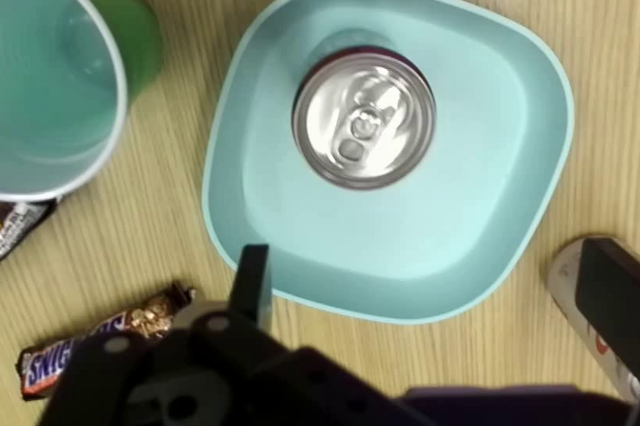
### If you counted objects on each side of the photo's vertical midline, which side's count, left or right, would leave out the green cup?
right

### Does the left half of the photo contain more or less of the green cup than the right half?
more

